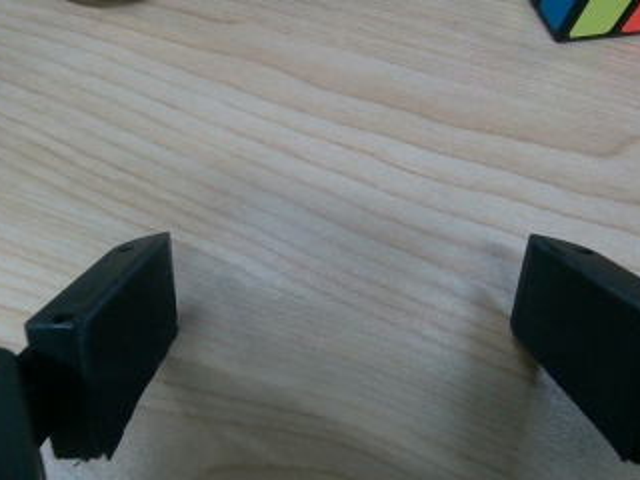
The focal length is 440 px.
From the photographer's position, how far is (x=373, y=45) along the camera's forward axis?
0.15 metres

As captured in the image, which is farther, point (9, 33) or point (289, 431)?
point (9, 33)

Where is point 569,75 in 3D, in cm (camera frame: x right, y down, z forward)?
(8.0, -5.3, 14.3)

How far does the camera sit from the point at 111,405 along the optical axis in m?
0.06

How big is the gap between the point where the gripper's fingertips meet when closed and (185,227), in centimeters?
4.1

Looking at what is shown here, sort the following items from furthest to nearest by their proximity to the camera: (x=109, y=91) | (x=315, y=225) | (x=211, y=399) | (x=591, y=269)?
(x=109, y=91) → (x=315, y=225) → (x=211, y=399) → (x=591, y=269)

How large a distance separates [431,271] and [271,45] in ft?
0.31

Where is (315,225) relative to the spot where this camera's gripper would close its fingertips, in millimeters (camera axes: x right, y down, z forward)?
(-5, -10, 1)

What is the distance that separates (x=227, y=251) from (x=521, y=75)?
0.11m

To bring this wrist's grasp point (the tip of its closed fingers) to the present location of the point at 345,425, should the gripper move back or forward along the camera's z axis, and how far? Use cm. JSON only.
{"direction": "back", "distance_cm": 2.1}

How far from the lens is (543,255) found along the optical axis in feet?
0.27

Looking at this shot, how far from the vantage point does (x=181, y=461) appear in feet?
0.29

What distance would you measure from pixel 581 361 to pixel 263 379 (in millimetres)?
61

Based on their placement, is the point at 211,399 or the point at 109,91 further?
the point at 109,91

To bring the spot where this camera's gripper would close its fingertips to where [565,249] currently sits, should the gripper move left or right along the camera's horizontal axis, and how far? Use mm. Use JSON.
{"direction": "right", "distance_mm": 40}

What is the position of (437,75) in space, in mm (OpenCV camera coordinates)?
(38, -53, 141)

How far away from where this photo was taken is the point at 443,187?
121 mm

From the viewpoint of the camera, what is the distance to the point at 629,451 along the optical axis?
2.55 inches

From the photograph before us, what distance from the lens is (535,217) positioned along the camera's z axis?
0.384 ft

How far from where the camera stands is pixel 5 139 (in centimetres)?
12.5

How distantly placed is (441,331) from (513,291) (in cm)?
2.1

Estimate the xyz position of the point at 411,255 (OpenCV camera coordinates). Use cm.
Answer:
(2.3, 0.4, 11.1)

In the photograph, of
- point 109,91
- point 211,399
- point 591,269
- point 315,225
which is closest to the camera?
point 591,269

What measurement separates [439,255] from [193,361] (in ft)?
0.21

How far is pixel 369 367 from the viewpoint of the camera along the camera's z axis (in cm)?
9.7

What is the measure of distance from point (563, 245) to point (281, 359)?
0.202 ft

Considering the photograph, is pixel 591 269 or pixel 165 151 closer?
pixel 591 269
